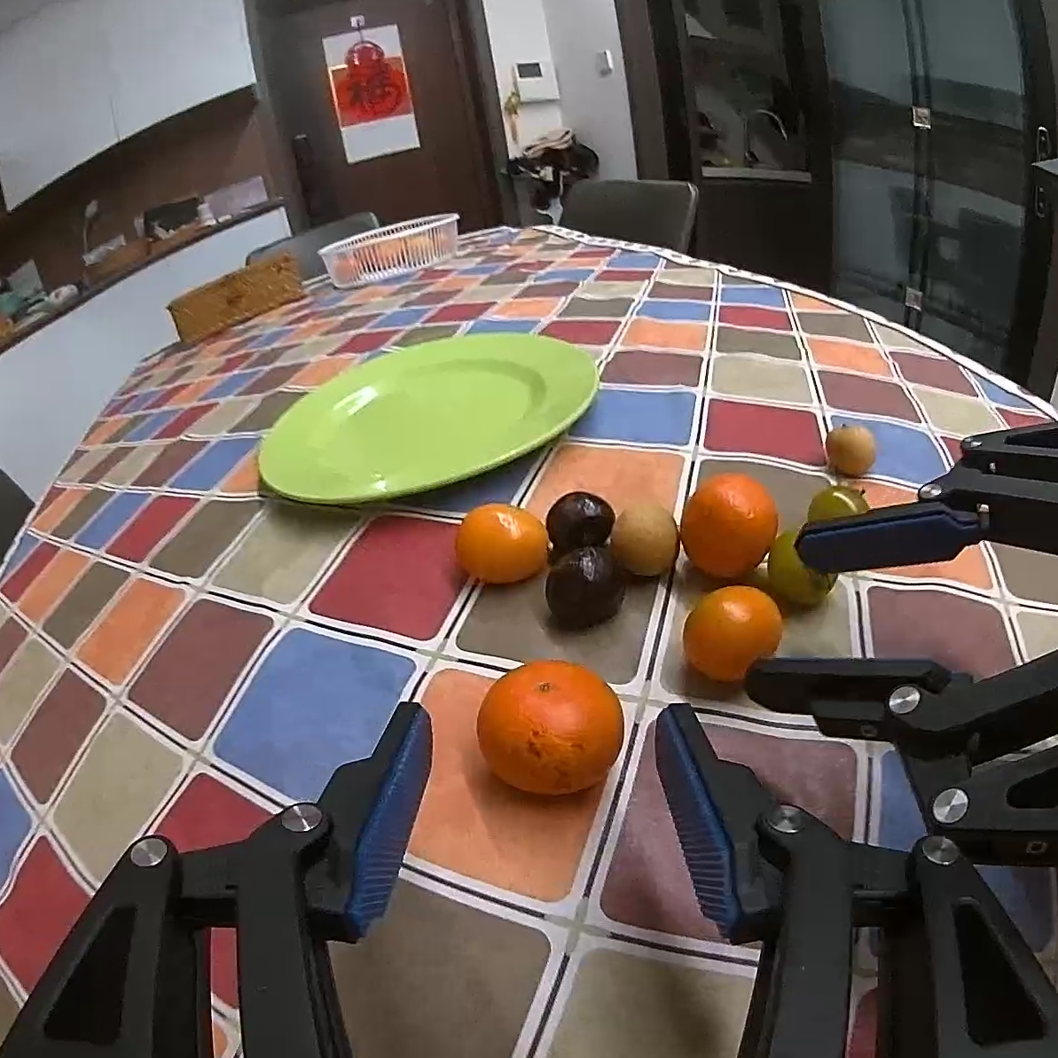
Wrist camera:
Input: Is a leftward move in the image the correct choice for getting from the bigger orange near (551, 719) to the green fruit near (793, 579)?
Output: no
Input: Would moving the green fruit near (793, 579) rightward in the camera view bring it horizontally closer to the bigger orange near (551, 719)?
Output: no
